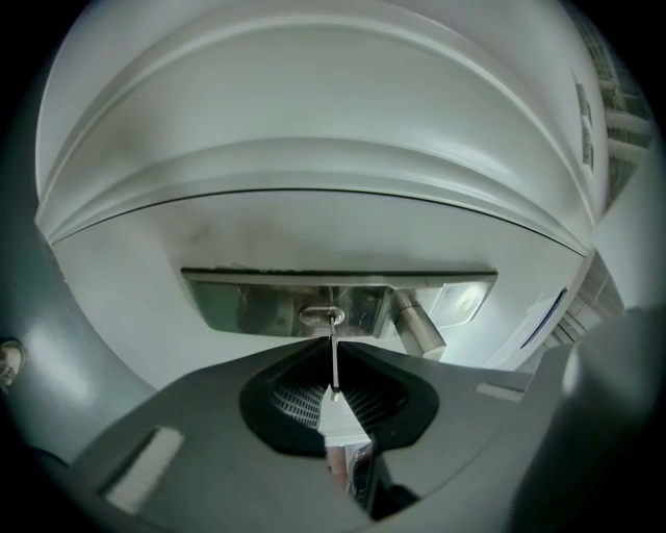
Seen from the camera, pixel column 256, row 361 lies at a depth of 68 millimetres.
